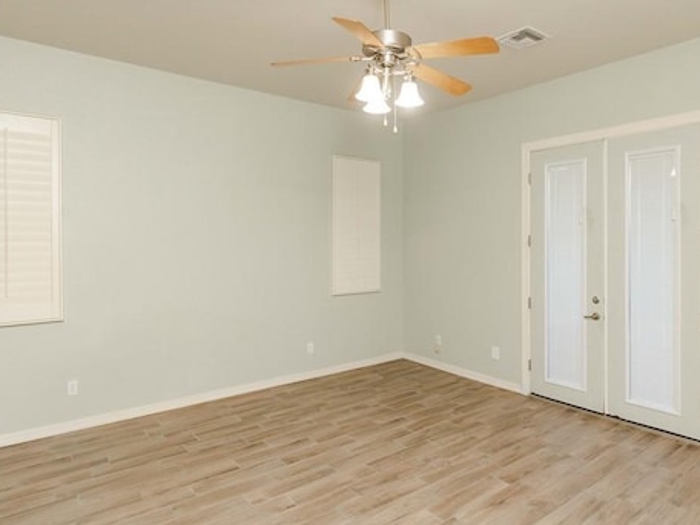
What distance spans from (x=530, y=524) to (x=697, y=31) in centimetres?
341

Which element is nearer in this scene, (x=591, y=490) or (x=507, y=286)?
(x=591, y=490)

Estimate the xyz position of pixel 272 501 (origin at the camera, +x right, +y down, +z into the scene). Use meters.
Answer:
(-0.45, 1.38, 2.82)

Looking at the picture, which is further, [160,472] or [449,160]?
[449,160]

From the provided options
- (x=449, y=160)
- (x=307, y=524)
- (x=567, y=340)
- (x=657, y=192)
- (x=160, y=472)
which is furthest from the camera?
(x=449, y=160)

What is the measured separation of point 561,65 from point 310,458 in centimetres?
365

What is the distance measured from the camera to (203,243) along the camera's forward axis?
4.53 m

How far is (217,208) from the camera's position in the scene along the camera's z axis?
4596 millimetres

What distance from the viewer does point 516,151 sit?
188 inches

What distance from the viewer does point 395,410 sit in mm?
4297

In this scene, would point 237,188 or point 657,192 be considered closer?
point 657,192

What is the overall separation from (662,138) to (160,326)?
4311 mm

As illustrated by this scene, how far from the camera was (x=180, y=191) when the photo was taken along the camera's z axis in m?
4.37

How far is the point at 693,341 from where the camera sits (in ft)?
11.7

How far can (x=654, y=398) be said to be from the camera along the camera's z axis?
3.81 m

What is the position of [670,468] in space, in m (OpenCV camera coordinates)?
(2.08, 1.34, 3.16)

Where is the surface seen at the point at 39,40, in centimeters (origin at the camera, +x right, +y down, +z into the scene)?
(-226, -161, 360)

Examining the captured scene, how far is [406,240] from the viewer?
19.9ft

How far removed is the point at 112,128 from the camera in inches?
158

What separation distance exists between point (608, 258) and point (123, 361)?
412 centimetres

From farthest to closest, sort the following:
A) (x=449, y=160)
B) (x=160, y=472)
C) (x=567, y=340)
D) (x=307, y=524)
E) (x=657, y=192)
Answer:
1. (x=449, y=160)
2. (x=567, y=340)
3. (x=657, y=192)
4. (x=160, y=472)
5. (x=307, y=524)

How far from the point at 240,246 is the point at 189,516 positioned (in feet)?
8.56

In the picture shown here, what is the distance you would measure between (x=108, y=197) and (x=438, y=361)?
3.80m
